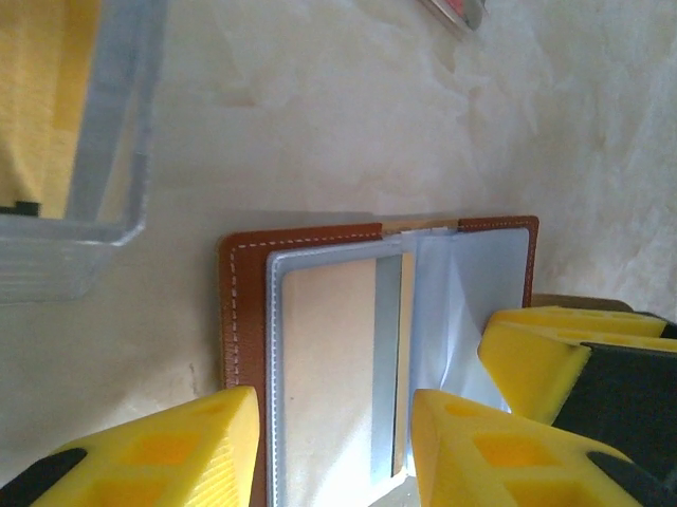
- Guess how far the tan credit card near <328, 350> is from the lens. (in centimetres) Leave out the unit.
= 12.4
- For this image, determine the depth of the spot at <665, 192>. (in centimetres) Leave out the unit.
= 34.1
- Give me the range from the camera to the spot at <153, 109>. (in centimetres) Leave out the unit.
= 9.4
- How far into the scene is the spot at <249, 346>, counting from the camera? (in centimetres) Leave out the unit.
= 10.8
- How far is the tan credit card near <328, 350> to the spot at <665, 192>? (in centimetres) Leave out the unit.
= 36.2
